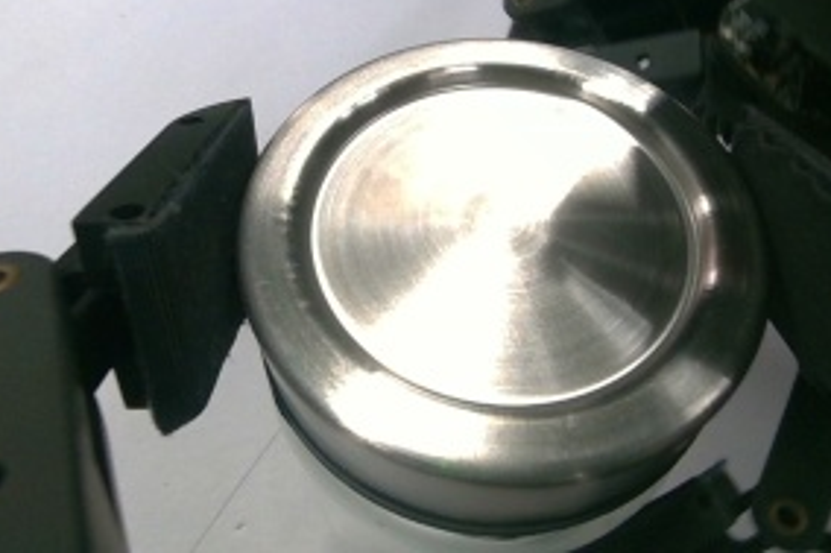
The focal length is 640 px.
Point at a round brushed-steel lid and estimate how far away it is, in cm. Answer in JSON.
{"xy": [501, 273], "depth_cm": 8.7}
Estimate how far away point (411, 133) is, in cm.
9.9
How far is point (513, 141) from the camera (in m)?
0.10
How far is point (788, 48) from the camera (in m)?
0.12
